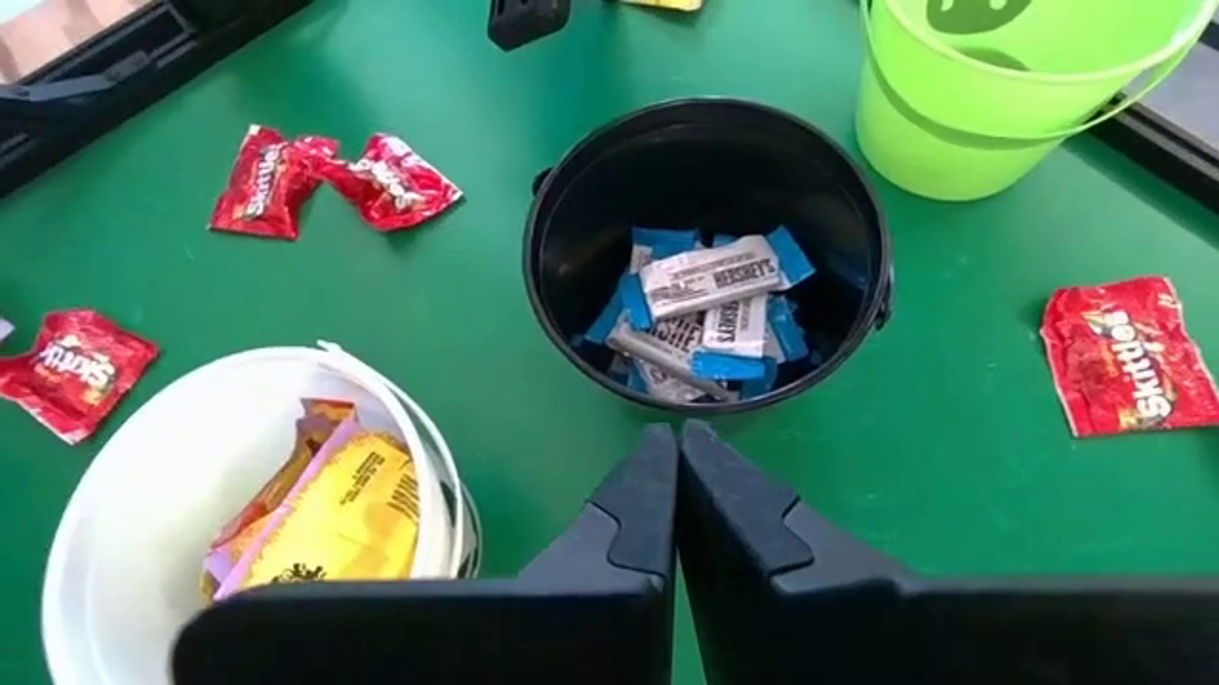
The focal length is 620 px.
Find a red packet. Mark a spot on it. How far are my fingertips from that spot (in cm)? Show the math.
Where the fingertips would meet: at (681, 449), depth ≈ 10.9 cm
Red packet: at (1132, 377), depth ≈ 32.0 cm
Ahead = object depth − fingertip depth = 32.0 − 10.9 = 21.1 cm
Right of the fingertips ≈ 25.7 cm
Down from the fingertips ≈ -0.1 cm
Total distance = √(ahead² + right² + down²) = √(21.1² + 25.7² + (-0.1)²) = 33.3 cm
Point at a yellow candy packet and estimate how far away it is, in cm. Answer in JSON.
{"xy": [339, 531], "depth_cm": 25.4}
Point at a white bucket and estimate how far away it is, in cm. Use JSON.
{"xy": [193, 455], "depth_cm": 26.9}
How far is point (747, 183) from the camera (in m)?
0.309
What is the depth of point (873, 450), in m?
0.326
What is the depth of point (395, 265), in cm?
39.8
